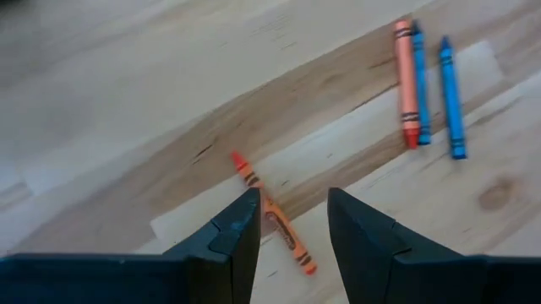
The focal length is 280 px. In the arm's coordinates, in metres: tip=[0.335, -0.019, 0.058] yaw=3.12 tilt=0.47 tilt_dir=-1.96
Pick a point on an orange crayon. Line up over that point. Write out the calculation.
Orange crayon: pixel (272, 214)
Going straight down, the gripper lands at: (269, 193)
Gap right in the image: about 0.002 m
Gap up in the image: about -0.014 m
Image right, in the arm's axes = (cos(yaw), sin(yaw)) = (cos(3.12), sin(3.12)) = (-1.000, 0.022)
Image up, in the arm's axes = (-sin(yaw), cos(yaw)) = (-0.022, -1.000)
Move = gap right * image right + gap up * image up = 0.002 * (-1.000, 0.022) + (-0.014) * (-0.022, -1.000) = (-0.002, 0.014) m
Target = tip + move = (0.335, -0.019) + (-0.002, 0.014) = (0.333, -0.005) m
Distance to move = sqrt((-0.002)^2 + 0.014^2) = 0.014 m
Already lined up (within 0.02 m)? 0.014 < 0.02, so yes
